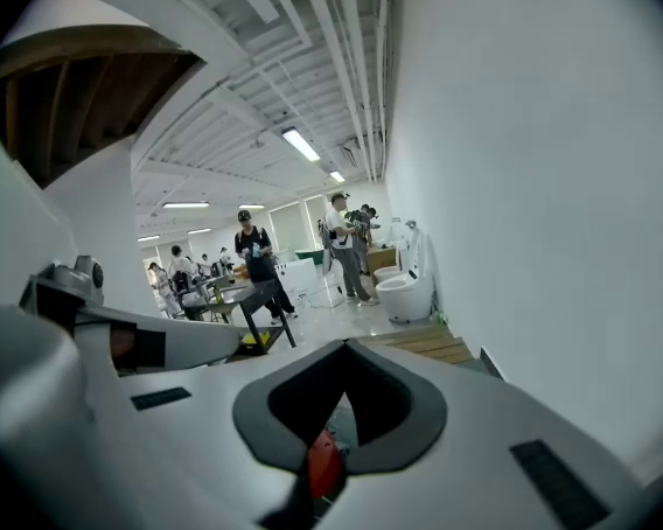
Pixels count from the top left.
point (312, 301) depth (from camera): 3250 millimeters.
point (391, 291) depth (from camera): 1824 millimeters.
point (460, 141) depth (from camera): 621 millimeters.
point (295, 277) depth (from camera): 4146 millimeters.
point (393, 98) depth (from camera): 1430 millimeters.
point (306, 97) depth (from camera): 1586 millimeters.
